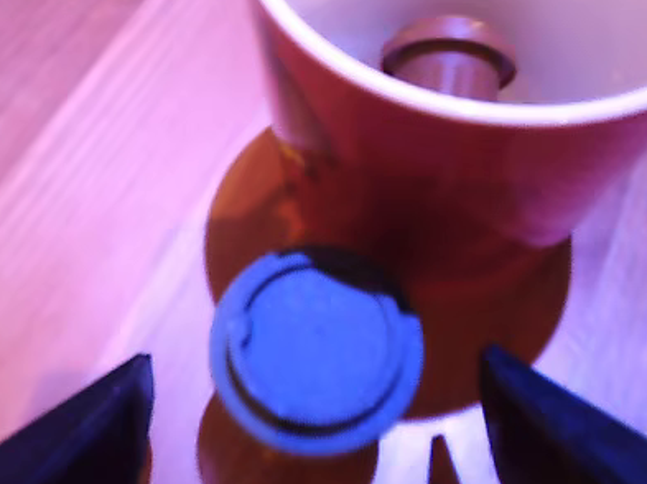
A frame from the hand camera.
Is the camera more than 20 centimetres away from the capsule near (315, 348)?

no

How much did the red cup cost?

The photo doesn't show the red cup's price, so I can't tell.

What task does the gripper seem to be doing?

It seems to be moving a round blue-topped object, possibly to put it in the red cup.

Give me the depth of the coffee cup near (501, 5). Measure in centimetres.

17.2

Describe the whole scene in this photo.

A red cup with a pale interior stands on a brown round base, with a brown object inside it. In front of the cup is a round blue-topped object, with two dark gripper fingers near the bottom corners. Everything is over a light wooden-looking surface tinted pink and purple by the lighting.

